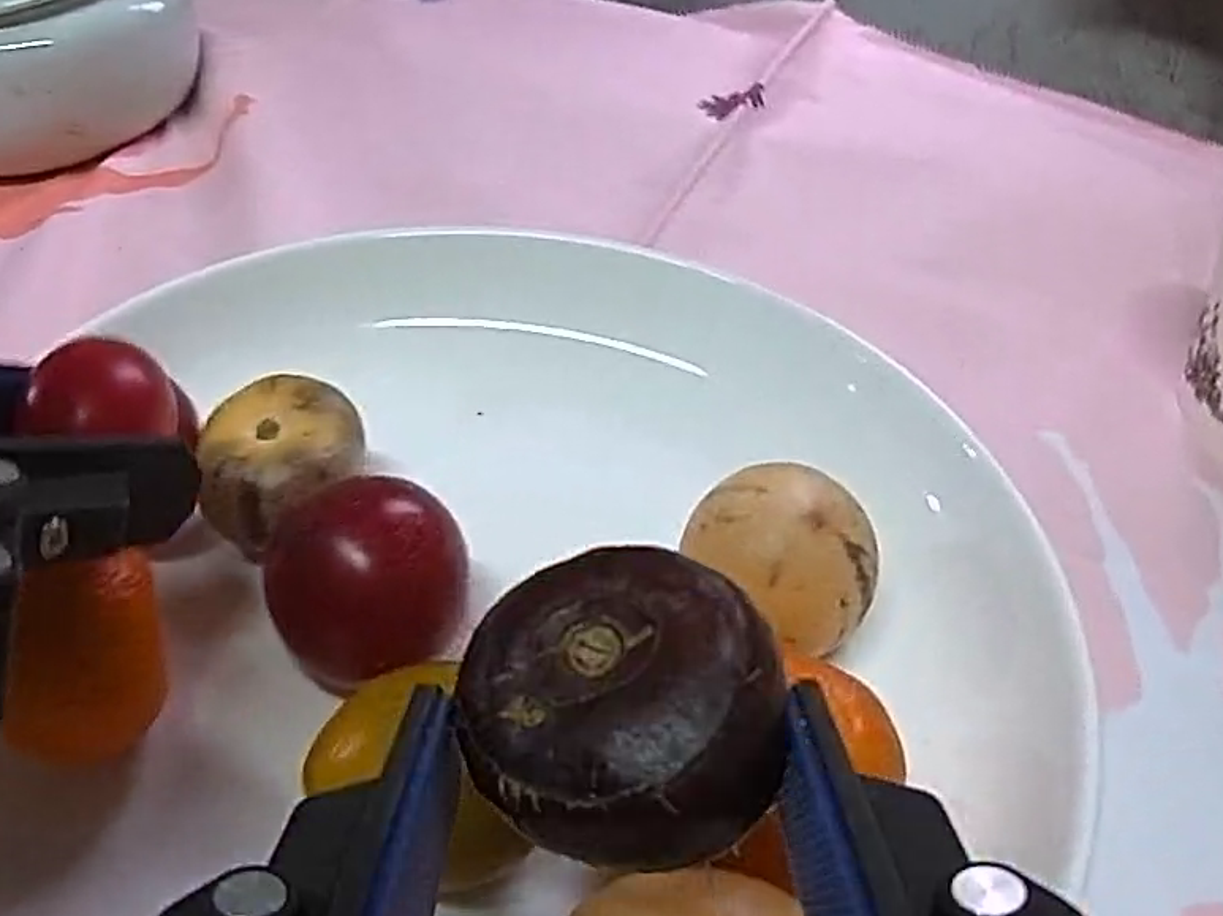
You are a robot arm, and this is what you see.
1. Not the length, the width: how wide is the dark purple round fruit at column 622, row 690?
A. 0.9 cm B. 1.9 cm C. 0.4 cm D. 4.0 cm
D
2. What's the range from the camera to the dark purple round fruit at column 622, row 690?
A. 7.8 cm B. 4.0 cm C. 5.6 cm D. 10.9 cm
D
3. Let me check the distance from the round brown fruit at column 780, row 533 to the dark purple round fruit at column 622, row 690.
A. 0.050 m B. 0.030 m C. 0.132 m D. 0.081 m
D
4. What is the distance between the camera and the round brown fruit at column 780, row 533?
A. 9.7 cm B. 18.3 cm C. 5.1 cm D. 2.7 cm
B
